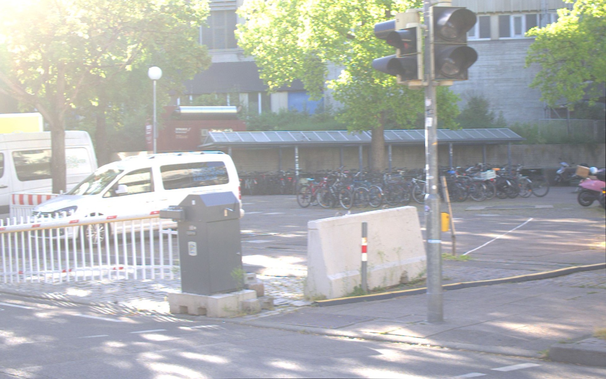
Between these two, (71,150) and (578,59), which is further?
(578,59)

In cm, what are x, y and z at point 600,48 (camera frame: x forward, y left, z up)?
(4010, -1111, 507)

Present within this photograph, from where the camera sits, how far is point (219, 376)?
867 cm

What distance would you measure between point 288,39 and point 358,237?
2492 centimetres

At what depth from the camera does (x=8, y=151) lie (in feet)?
90.1

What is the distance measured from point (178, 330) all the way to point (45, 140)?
694 inches

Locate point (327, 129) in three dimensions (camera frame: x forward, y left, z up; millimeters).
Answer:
(49189, -1185, 2535)

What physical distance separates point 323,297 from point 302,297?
1.52 feet

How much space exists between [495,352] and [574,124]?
1880 inches

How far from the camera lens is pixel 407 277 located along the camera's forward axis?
14134 mm

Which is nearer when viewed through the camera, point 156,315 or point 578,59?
point 156,315

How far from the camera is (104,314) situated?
13329 millimetres

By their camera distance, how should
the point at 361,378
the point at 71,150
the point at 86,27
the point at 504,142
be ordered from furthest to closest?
the point at 504,142
the point at 71,150
the point at 86,27
the point at 361,378

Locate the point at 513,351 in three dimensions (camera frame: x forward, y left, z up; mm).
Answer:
(9684, -1903, -1470)

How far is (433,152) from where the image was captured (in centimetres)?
5231

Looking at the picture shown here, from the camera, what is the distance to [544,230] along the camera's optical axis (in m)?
22.2

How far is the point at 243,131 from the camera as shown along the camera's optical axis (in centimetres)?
4809

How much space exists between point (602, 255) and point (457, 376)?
343 inches

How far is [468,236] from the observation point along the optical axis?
21.3 metres

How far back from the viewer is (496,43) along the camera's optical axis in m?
62.7

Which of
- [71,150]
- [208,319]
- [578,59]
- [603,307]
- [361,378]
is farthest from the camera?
[578,59]

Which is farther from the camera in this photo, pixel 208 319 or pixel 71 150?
pixel 71 150

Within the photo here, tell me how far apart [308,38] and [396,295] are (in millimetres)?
23573
